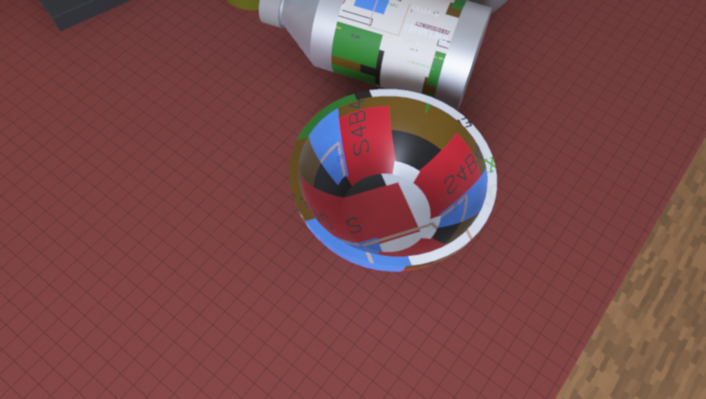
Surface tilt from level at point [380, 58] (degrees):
71 deg
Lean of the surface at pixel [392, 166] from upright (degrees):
40 deg
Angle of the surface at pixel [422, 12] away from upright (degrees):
78 deg
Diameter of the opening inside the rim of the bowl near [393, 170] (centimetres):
9.5 cm
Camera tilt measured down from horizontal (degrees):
60 deg
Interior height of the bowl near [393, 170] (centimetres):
4.4 cm
